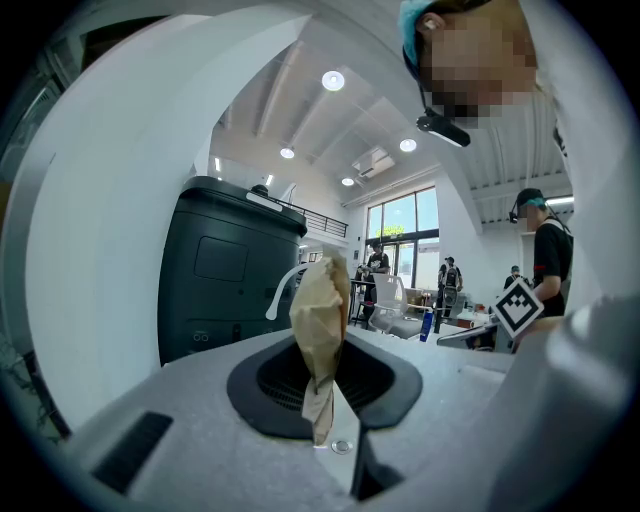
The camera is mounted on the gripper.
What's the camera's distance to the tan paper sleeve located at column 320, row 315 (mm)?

80 mm

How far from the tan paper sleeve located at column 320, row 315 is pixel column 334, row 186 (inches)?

287.5 in

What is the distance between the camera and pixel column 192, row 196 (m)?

0.363 m

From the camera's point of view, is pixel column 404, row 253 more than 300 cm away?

yes

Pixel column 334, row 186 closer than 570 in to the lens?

yes

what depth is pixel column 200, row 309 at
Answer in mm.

372 mm

